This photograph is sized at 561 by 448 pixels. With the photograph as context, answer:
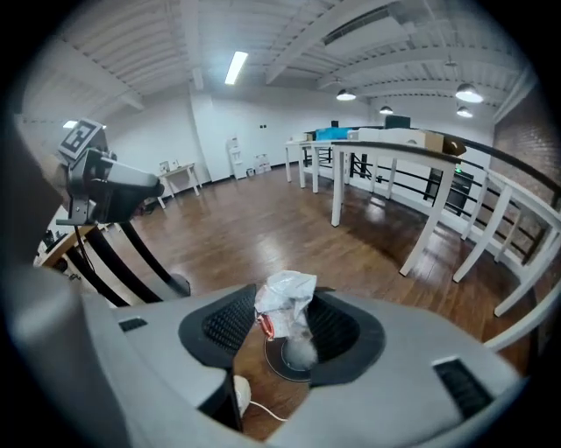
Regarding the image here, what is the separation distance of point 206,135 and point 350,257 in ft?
12.901

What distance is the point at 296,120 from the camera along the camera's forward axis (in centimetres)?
368.6

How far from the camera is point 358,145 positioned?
66.5 centimetres

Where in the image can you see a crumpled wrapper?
(287,298)

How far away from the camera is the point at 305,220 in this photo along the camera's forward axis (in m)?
1.346

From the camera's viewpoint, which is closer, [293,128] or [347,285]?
[347,285]

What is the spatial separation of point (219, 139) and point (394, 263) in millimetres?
4112

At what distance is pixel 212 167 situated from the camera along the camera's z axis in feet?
10.541

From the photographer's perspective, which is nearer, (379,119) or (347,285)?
(347,285)

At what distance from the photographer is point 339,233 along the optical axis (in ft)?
3.624

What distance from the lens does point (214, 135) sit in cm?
285.2

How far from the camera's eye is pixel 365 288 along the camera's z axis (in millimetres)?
662

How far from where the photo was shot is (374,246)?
0.917m

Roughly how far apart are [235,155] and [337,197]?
10.196 feet

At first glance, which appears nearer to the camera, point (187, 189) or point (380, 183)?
point (380, 183)

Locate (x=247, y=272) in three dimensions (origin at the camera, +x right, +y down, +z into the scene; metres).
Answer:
(-0.236, 0.354, 0.874)

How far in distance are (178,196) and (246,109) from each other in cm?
305.2

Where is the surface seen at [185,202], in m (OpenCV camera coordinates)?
(-2.042, -0.411, 2.445)
